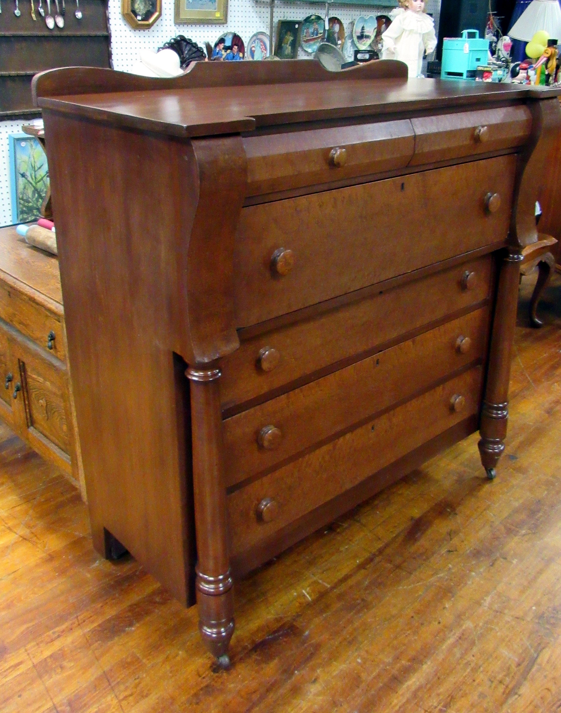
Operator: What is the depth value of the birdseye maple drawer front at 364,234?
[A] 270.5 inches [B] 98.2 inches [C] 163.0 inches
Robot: [B] 98.2 inches
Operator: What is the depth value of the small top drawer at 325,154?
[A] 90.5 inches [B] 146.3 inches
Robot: [A] 90.5 inches
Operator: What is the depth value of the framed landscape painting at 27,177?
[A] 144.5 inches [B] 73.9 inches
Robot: [A] 144.5 inches
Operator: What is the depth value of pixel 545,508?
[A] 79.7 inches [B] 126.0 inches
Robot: [B] 126.0 inches
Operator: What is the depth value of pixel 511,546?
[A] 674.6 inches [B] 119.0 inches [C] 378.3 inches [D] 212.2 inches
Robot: [B] 119.0 inches
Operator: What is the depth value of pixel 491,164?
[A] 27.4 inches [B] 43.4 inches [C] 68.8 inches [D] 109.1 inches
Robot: [D] 109.1 inches
